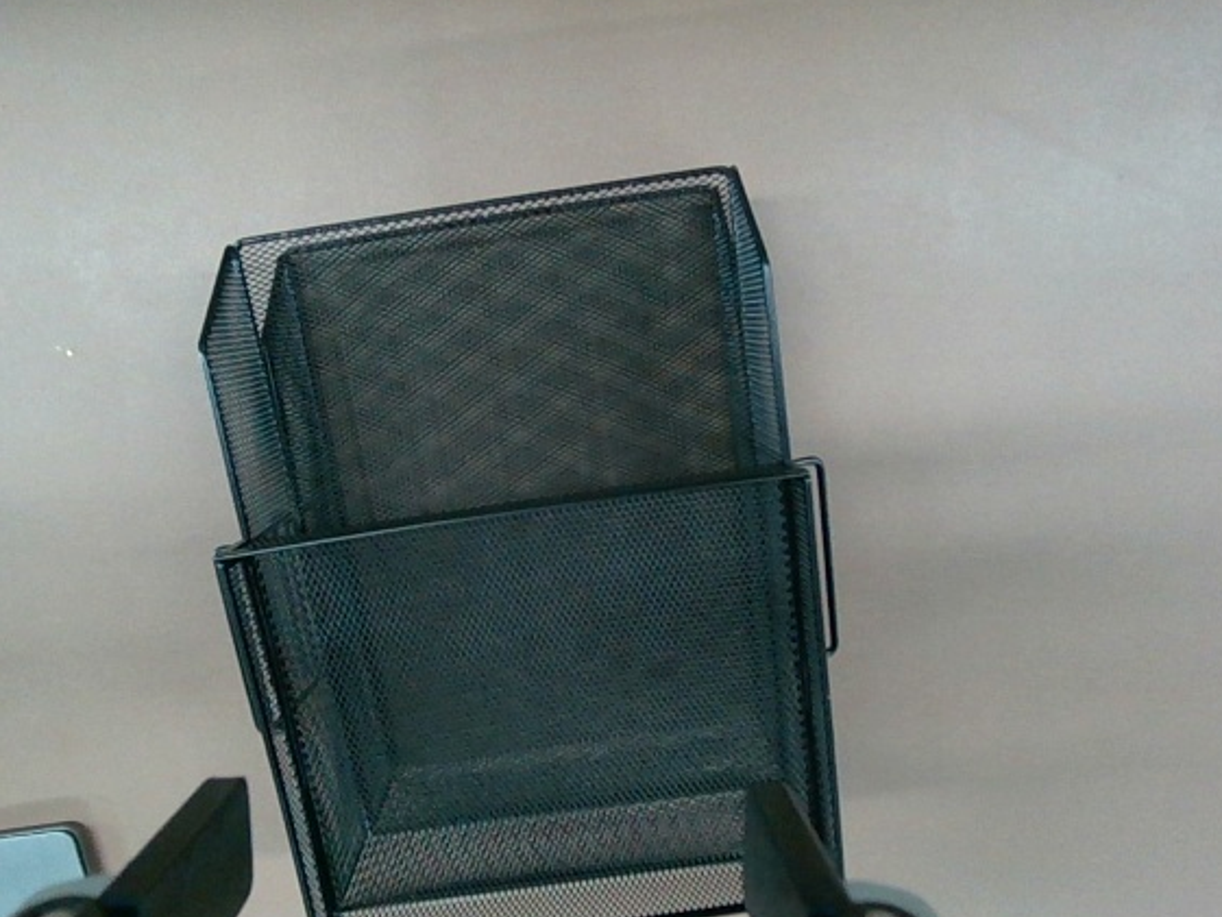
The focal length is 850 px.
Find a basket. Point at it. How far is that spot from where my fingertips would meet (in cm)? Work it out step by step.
Where the fingertips would meet: pixel (505, 804), depth ≈ 16.4 cm
Basket: pixel (523, 582), depth ≈ 50.2 cm
Forward = object depth - fingertip depth = 50.2 - 16.4 = 33.8 cm
Right of the fingertips ≈ -1.1 cm
Down from the fingertips ≈ -0.9 cm
Total distance = √(forward² + right² + down²) = √(33.8² + (-1.1)² + (-0.9)²) = 33.8 cm
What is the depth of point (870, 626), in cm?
51.0
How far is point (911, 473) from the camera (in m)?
0.491
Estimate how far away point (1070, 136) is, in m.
0.452
